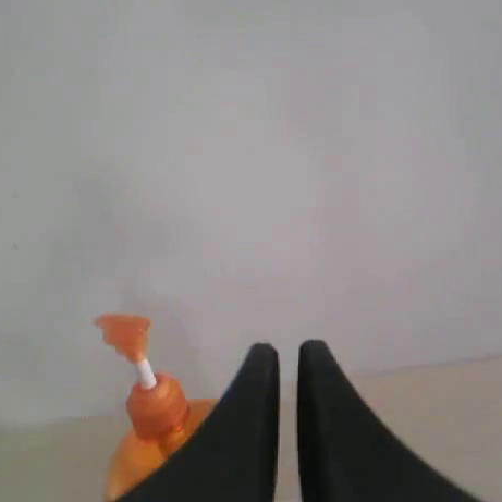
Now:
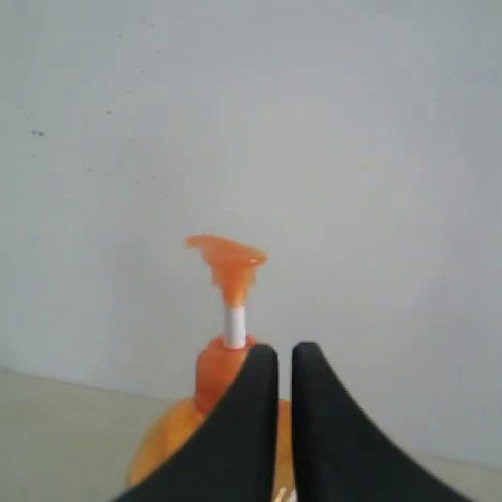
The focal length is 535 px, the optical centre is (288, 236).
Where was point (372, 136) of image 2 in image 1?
[232, 157]
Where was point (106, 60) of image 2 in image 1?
out of view
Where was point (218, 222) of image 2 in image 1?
[133, 264]
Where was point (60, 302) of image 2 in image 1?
[25, 372]
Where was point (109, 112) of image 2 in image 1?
[4, 203]
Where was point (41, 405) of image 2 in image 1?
[43, 461]
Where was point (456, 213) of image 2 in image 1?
[319, 197]
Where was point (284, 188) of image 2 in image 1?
[177, 220]
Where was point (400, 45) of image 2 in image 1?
[225, 78]
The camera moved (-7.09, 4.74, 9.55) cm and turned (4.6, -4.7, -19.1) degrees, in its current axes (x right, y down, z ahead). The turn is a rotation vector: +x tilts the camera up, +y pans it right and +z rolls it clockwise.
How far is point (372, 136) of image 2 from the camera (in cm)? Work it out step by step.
Match in image 1: (232, 157)
Lens distortion: small
With the camera's turn undone = (232, 157) rotated by (-4.6, 4.7, 19.1) degrees = (297, 193)
Shift in x = 297 - 372 = -75 px
Pixels from centre = 297 - 288 = 9 px
Depth = (focal length × move right - pixels from centre × move ahead) / shift = (535 × (-7.09) - 9 × 9.55) / (-75) = (-3793.15 - 85.95) / (-75) = -3879.1 / (-75) = 51.7 cm
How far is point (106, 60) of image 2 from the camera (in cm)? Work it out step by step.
Match in image 1: out of view, so can't triangulate
Depth ≈ 57.5 cm
